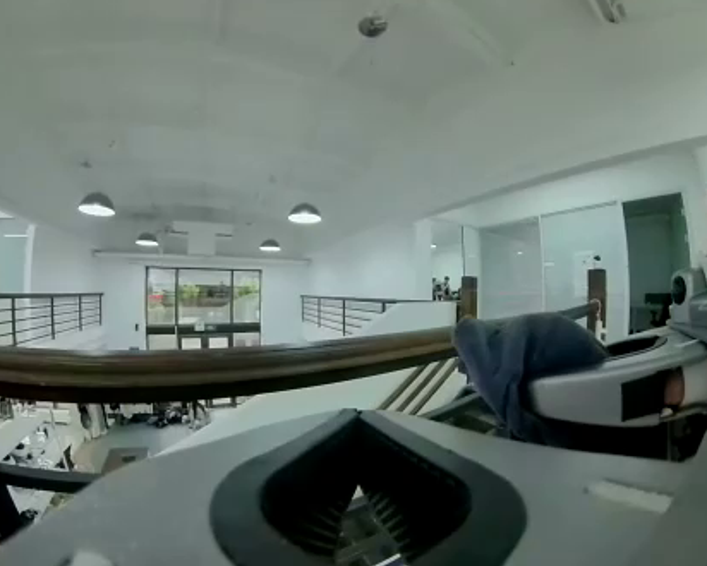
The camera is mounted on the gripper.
> Quick one: depth of the point at x=445, y=395?
[1] 3.8 m
[2] 2.6 m
[2]
> what is distance of the point at x=299, y=275 to the camera
[1] 4.6 m
[2] 8.3 m
[2]
> From where this photo was taken, how far away is the point at x=574, y=218?
[1] 3.1 m
[2] 4.8 m
[1]
> I'd like the distance from the camera to the point at x=296, y=211.
[1] 2.6 m
[2] 3.7 m
[2]
> From where the camera sits, does the point at x=162, y=427 lie nearer than the point at x=580, y=244?
[1] No
[2] Yes
[1]
> What's the range from the camera to the point at x=527, y=138?
[1] 3.6 m
[2] 0.6 m
[3] 2.0 m
[4] 1.1 m
[3]
> Report the point-to-point distance between the point at x=162, y=427 and the point at x=574, y=218.
[1] 21.2 m
[2] 9.9 m
[2]
